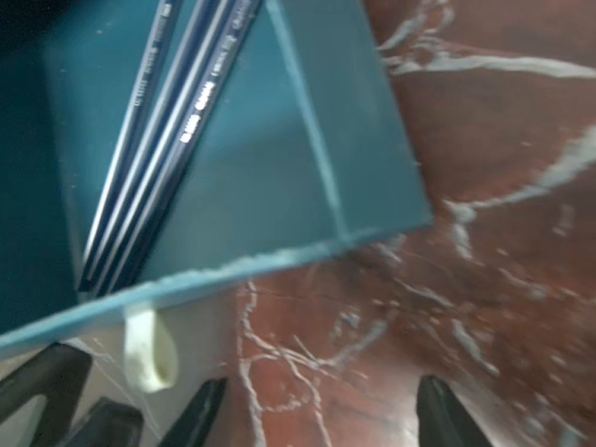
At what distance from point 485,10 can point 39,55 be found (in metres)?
0.23

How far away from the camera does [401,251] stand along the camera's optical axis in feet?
0.41

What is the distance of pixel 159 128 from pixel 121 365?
0.11 m

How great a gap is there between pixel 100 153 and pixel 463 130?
0.558ft

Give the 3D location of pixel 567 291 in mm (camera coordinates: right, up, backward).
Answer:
(70, -16, -102)

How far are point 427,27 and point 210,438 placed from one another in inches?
4.54

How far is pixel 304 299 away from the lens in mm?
147

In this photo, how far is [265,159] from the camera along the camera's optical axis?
14.7cm

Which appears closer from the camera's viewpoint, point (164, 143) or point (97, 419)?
point (97, 419)

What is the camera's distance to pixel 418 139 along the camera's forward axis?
0.393 feet

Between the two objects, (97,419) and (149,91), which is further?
(149,91)

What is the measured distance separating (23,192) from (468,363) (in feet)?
0.67

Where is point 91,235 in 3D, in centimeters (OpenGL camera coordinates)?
(-10.1, -0.4, -20.6)

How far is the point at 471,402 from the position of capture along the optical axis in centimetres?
11.7

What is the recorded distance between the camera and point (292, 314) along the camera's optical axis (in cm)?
15.0

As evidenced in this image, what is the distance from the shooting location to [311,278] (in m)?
0.14

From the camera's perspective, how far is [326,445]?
0.14 meters

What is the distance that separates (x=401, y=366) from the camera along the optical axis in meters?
0.13

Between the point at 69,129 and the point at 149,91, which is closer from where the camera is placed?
the point at 149,91

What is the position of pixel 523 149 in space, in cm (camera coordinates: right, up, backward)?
(6.2, 1.9, -10.4)

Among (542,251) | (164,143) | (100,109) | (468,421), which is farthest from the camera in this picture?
(100,109)

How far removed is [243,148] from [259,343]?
0.228 ft

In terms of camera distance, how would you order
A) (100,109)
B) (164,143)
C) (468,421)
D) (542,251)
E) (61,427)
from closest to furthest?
1. (468,421)
2. (542,251)
3. (61,427)
4. (164,143)
5. (100,109)
